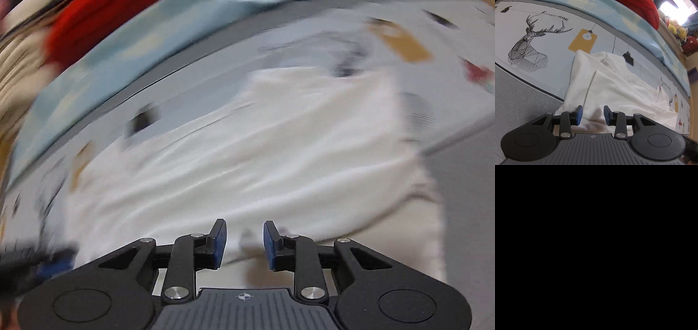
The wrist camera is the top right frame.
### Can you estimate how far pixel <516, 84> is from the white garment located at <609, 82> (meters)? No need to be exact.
0.21 m.

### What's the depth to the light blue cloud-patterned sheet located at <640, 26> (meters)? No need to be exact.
0.45 m.

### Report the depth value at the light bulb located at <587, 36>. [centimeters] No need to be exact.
27 cm.

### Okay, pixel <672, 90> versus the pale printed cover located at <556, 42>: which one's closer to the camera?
The pale printed cover located at <556, 42>.

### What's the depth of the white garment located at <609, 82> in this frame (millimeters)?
204 mm.

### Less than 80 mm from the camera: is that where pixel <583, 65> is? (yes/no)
No.

